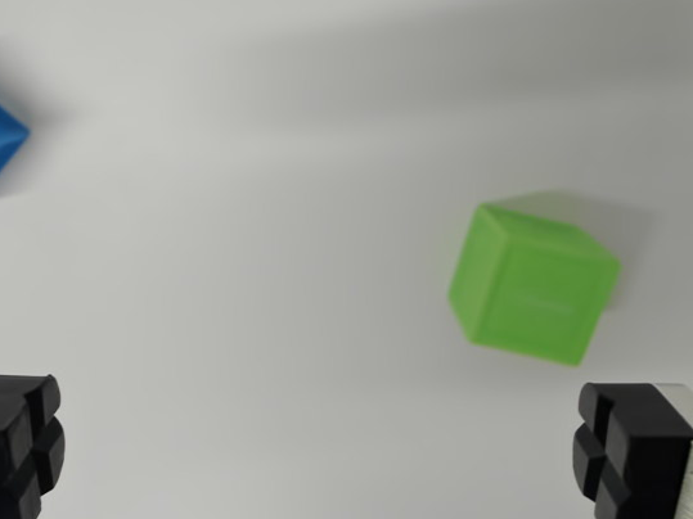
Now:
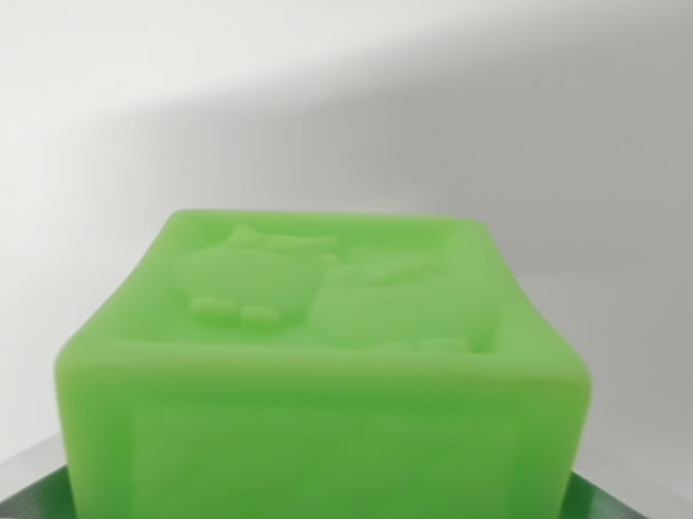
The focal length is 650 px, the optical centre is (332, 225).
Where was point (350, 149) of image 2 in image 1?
[460, 193]
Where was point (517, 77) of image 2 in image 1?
[553, 163]
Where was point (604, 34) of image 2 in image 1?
[600, 144]
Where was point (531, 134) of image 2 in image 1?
[558, 193]
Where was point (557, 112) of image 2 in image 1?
[572, 182]
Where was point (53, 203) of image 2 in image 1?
[294, 211]
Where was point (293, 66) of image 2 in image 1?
[435, 148]
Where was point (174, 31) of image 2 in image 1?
[375, 126]
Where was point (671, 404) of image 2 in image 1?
[623, 348]
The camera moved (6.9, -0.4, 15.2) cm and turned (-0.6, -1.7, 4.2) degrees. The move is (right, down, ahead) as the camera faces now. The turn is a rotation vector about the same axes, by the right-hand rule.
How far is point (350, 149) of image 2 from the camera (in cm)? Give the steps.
In image 1: (460, 193)
Lens distortion: small
With the camera's turn undone = (460, 193) rotated by (0.6, 1.7, -4.2) degrees = (477, 176)
Parallax in x = 477 - 350 = 127 px
Pixels from centre = 477 - 332 = 145 px
Depth = (focal length * move right - pixels from centre * move ahead) / parallax = (650 * 6.9 - 145 * 15.2) / 127 = (4485 - 2204) / 127 = 2281 / 127 = 18.0 cm
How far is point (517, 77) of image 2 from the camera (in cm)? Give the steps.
In image 1: (553, 163)
Lens distortion: small
With the camera's turn undone = (553, 163) rotated by (0.6, 1.7, -4.2) degrees = (570, 139)
Parallax in y = 139 - 77 = 62 px
Pixels from centre = 139 - 225 = -86 px
Depth = (focal length * move down - pixels from centre * move ahead) / parallax = (650 * (-0.4) - (-86) * 15.2) / 62 = (-260 - (-1307.2)) / 62 = 1047.2 / 62 = 16.9 cm
